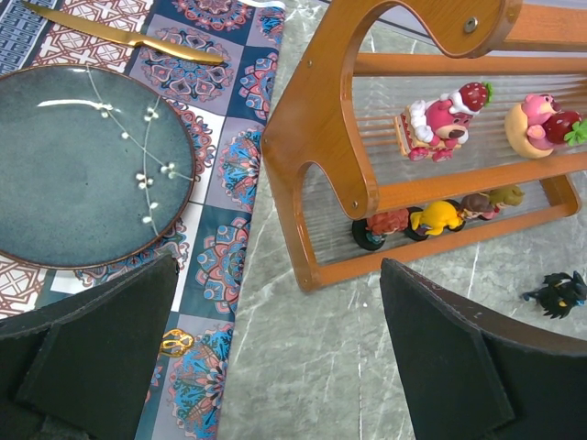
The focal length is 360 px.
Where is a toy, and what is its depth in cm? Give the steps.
Position in the image: (565, 291)
Endpoints: (542, 307), (580, 277)
Apparent span = √((580 - 542)² + (307 - 277)²) = 48 px
Physical span ≈ 6.4 cm
Depth = focal length · physical span / apparent span = 360 · 6.4 / 48 = 48.0 cm
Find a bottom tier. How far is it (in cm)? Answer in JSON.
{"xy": [551, 199], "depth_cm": 59.1}
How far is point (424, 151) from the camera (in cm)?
29.4
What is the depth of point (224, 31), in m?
0.468
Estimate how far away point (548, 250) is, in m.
0.564
